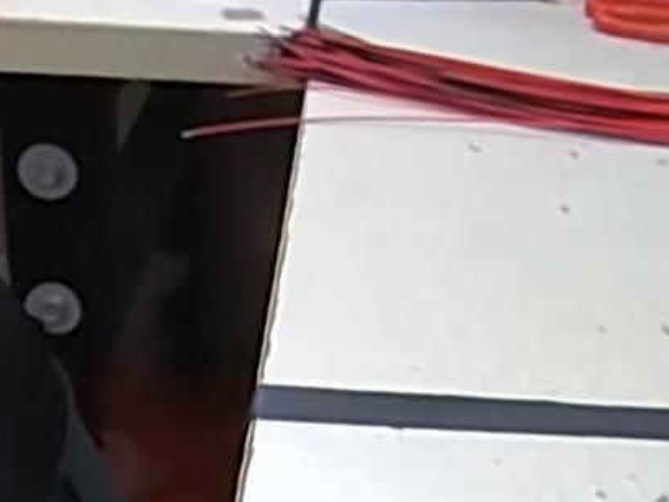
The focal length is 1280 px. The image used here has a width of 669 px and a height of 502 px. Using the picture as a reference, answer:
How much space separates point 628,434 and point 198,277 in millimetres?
780

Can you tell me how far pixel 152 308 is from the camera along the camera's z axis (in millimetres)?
1089

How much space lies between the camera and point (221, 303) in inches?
41.92

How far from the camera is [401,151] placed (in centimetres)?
47.0

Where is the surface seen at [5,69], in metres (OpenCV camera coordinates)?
(-0.154, -0.085, 0.608)

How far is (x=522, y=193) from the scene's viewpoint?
43.7 cm

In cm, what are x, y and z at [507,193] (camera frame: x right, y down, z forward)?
(5.9, -2.0, 43.6)

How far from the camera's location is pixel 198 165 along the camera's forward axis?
0.997 meters

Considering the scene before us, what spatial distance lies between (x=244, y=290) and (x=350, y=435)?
760 millimetres

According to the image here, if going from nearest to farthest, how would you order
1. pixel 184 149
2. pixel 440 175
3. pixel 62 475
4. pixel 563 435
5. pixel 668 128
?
pixel 563 435, pixel 62 475, pixel 440 175, pixel 668 128, pixel 184 149

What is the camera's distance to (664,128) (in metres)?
0.500

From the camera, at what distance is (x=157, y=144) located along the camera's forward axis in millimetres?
998

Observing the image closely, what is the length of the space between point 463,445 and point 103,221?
1.410 ft

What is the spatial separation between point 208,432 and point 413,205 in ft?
2.119

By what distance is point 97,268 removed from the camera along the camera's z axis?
2.321ft

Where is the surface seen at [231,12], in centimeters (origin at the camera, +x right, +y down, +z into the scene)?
(-5.0, -11.7, 62.9)

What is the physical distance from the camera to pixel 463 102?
0.518 metres

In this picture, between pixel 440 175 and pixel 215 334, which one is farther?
pixel 215 334

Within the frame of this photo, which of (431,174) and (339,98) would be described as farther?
(339,98)

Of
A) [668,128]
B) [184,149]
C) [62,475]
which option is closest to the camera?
[62,475]

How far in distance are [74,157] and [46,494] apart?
12.09 inches

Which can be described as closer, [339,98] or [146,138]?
[339,98]
